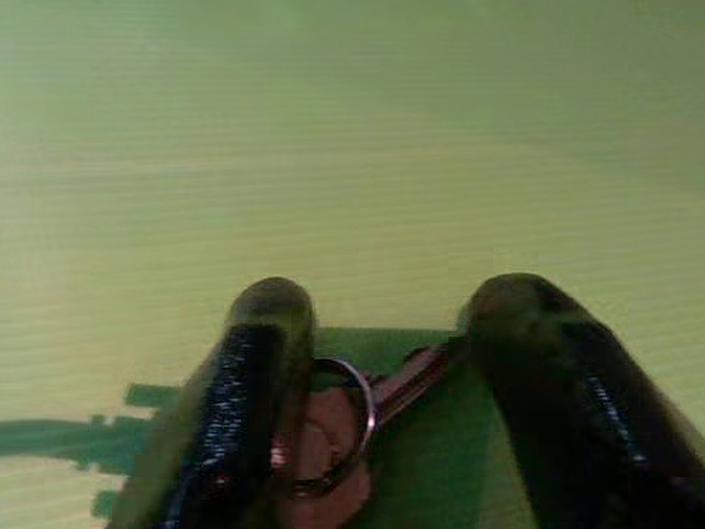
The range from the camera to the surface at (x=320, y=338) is 10.2 cm.
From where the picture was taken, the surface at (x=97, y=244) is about 10.9 cm away.
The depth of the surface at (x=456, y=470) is 9.5 cm.
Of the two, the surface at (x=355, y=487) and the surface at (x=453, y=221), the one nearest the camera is the surface at (x=355, y=487).
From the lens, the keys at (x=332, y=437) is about 9.4 cm away.
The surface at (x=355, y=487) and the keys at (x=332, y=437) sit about 0.9 cm from each other.
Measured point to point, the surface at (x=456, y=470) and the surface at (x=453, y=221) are 5.3 cm apart.
